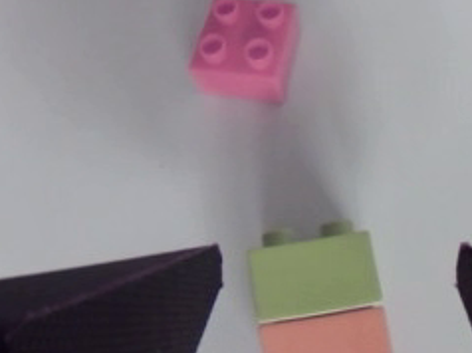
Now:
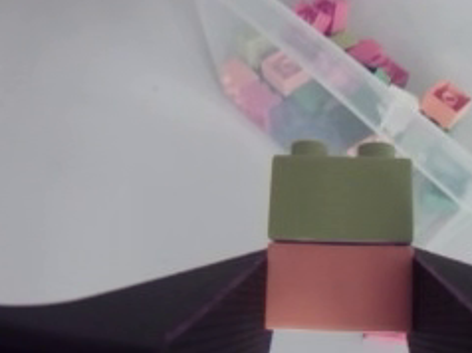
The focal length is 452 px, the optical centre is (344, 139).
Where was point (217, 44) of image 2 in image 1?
out of view
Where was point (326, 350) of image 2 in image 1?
[132, 112]
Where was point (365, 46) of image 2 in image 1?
out of view
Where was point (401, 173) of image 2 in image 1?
moved
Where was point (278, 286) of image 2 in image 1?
moved
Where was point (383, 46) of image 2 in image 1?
out of view
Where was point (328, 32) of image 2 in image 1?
out of view
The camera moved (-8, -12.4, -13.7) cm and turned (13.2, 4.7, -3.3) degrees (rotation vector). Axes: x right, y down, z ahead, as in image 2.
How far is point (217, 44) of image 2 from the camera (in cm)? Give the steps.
Same point in image 1: out of view, so can't triangulate
Depth by eye ≈ 32.7 cm
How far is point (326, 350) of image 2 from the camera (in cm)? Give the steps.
Same point in image 1: (132, 112)
Lens distortion: too large to triangulate
Depth by eye ≈ 28.7 cm
